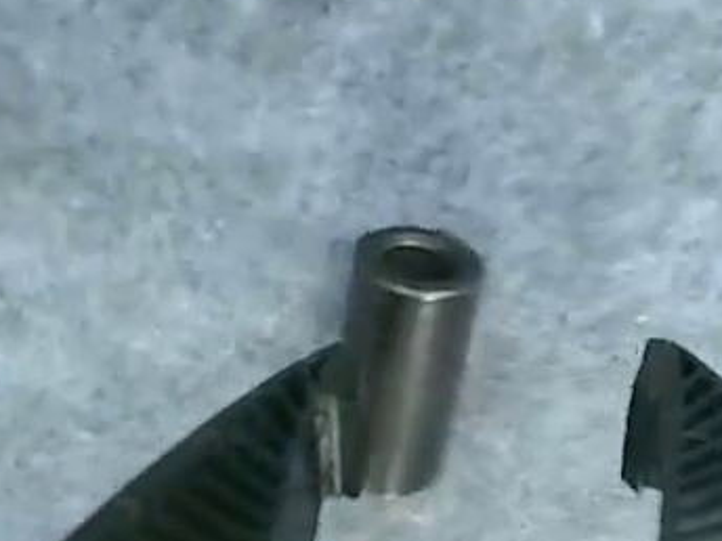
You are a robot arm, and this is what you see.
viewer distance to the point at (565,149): 127 millimeters
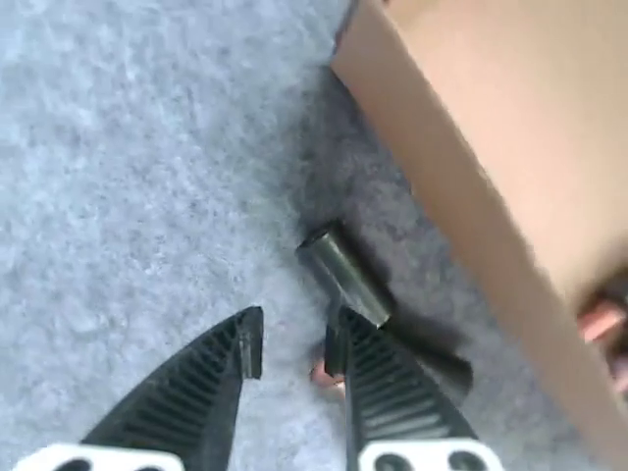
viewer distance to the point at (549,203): 158 millimeters
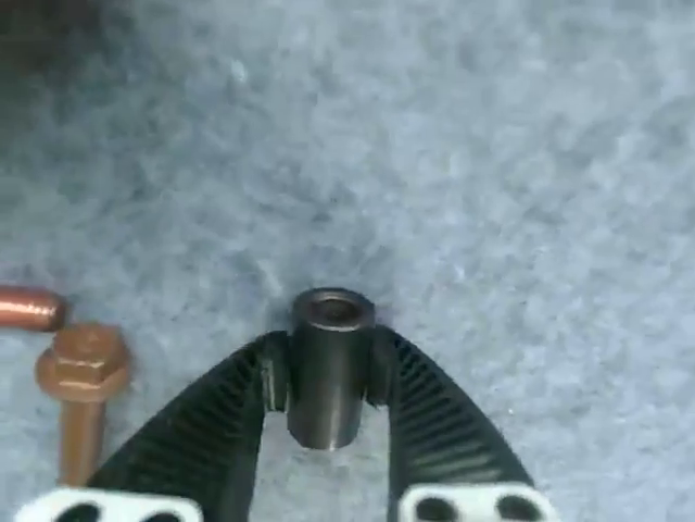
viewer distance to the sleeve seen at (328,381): 107 millimeters
